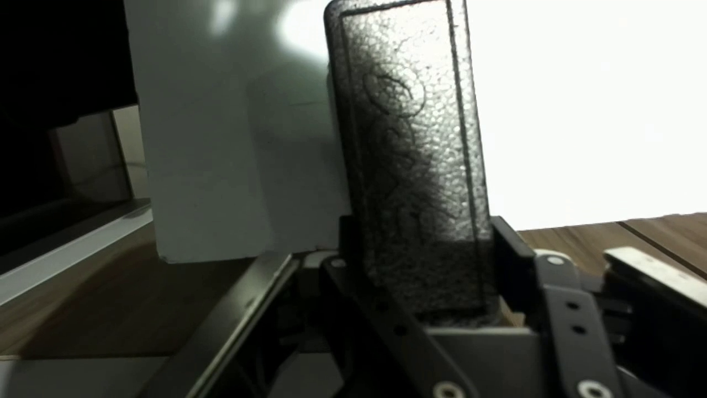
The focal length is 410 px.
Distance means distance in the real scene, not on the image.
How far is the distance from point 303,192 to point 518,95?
112mm

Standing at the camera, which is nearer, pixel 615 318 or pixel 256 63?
pixel 615 318

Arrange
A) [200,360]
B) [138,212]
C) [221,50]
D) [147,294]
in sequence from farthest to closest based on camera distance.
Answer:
[138,212] → [147,294] → [221,50] → [200,360]

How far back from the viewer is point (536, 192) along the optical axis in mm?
197

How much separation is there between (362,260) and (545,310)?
0.064 metres

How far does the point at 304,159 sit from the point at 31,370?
43.7cm

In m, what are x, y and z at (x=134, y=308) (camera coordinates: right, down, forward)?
(-0.290, 0.144, 0.539)

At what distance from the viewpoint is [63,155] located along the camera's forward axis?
128.8cm

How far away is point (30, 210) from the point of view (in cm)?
121.6

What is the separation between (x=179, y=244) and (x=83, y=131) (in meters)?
1.357

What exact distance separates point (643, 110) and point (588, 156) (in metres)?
0.029

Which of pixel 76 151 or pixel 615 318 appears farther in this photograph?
pixel 76 151

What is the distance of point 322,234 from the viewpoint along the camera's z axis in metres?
0.195

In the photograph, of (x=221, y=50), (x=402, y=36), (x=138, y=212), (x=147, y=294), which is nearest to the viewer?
(x=402, y=36)

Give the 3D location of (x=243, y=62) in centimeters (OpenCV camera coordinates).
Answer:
(-5.6, -7.0, 20.7)

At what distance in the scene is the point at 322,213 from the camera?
0.196 meters

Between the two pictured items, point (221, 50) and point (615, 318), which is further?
point (221, 50)

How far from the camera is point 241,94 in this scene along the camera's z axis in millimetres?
207

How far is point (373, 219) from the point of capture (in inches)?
6.14

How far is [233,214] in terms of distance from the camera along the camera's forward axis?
0.672 feet

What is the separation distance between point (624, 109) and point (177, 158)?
21.8cm

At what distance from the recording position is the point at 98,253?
0.797 m

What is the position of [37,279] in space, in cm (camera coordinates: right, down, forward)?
(-54.5, 13.8, 70.0)
